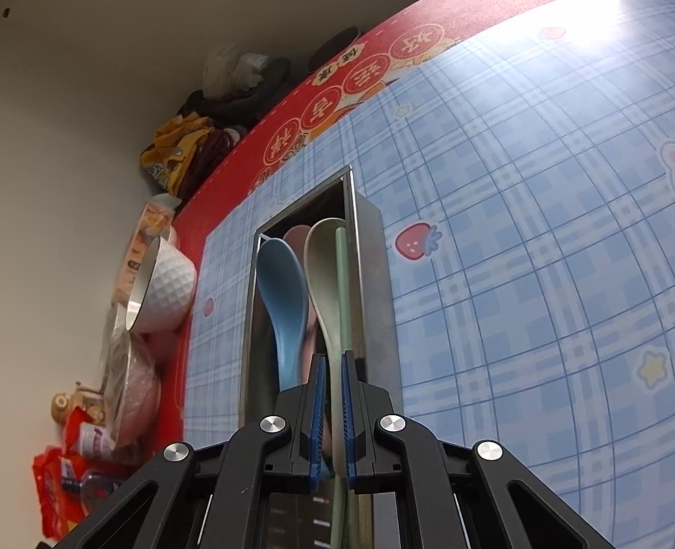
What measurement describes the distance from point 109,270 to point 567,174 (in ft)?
2.922

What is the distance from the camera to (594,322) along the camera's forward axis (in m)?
0.094

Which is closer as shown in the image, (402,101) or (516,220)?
(516,220)

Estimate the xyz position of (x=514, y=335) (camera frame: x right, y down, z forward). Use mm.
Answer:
(79, 26, 119)

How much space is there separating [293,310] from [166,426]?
0.322 metres

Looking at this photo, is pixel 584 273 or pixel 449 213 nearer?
pixel 584 273

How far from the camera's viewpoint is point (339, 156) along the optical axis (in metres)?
0.268

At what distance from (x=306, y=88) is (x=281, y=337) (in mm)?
395

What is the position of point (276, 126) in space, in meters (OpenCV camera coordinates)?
(-0.090, -0.224, 0.422)

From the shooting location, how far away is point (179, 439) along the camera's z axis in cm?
29.9

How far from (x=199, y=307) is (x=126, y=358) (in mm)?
129

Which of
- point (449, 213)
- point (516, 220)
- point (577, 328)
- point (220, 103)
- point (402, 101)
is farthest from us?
point (220, 103)

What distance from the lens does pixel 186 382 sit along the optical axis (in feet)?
1.077

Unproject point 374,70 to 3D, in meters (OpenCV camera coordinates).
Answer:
(0.043, -0.232, 0.293)

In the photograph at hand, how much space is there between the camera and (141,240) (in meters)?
0.619

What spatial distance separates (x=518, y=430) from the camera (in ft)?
0.332

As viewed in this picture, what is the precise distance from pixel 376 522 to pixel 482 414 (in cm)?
6.5

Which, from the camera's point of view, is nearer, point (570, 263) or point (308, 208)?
point (570, 263)

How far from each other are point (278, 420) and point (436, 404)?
8.6 cm

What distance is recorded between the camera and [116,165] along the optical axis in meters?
0.750

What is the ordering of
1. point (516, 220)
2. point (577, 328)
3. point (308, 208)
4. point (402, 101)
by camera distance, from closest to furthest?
point (577, 328) → point (516, 220) → point (308, 208) → point (402, 101)

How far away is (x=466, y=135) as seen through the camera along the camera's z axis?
17.6 cm

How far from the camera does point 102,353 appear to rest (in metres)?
0.538
